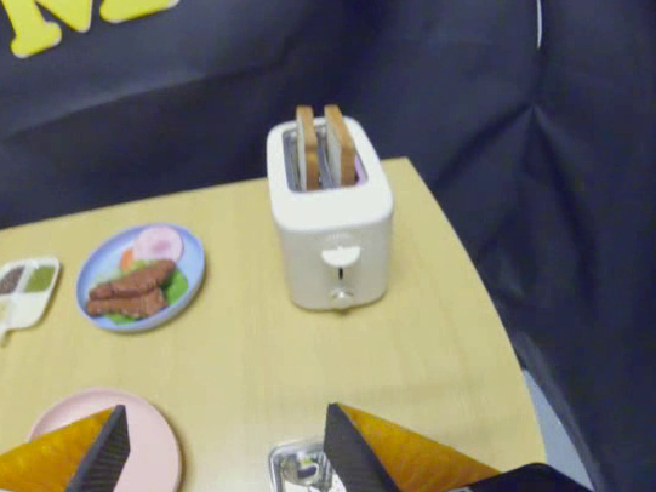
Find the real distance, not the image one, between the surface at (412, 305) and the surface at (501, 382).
Just about 16.4 cm.
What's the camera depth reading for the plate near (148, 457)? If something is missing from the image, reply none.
32.4 cm.
